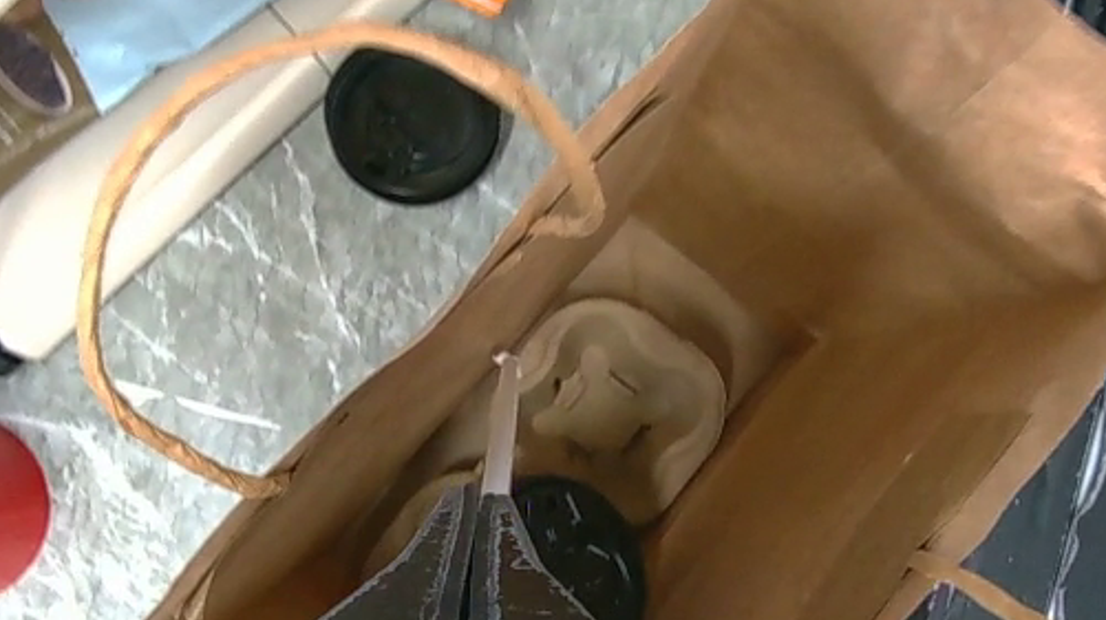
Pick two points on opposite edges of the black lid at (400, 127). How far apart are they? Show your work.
Actual size ≈ 9.0 cm
Edge pixels: (331, 84), (477, 175)
Size in the image = √((477 - 331)² + (175 - 84)²) = 172 px
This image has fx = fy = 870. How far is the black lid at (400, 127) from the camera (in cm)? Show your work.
Distance = focal length × actual size / size in the image = 870 × 9.0 / 172 = 45.5 cm
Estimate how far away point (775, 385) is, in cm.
42.9
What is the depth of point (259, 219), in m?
0.49
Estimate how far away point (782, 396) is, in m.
0.41
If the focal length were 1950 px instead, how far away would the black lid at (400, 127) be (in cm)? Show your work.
Distance = focal length × actual size / size in the image = 1950 × 9.0 / 172 = 102.0 cm
